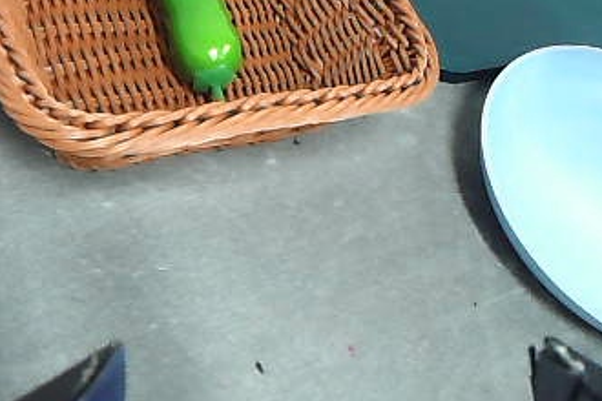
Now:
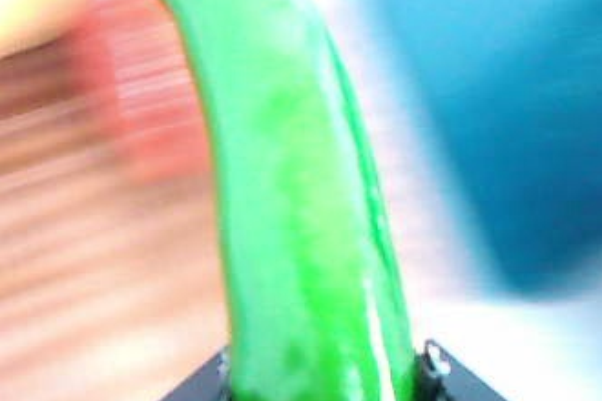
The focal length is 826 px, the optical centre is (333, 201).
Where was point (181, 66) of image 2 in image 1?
out of view
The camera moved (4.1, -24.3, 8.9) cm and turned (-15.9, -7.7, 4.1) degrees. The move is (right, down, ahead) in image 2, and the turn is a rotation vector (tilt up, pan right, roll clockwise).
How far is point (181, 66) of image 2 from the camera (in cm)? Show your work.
In image 1: out of view, so can't triangulate
Depth ~ 30.0 cm
